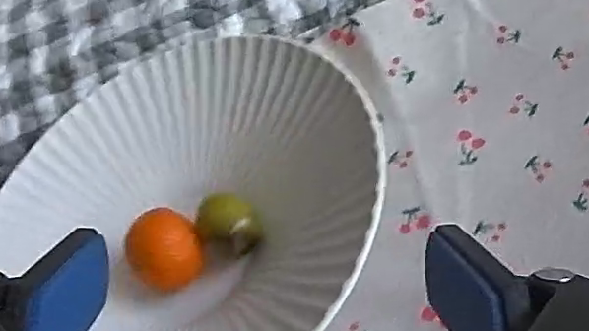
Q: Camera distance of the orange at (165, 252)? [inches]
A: approx. 12.6 in
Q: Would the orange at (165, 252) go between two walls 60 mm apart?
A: yes
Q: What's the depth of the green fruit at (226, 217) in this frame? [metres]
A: approx. 0.329 m
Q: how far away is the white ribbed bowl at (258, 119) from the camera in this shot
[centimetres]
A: approx. 35.3 cm
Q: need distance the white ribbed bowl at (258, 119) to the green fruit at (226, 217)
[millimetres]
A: approx. 51 mm
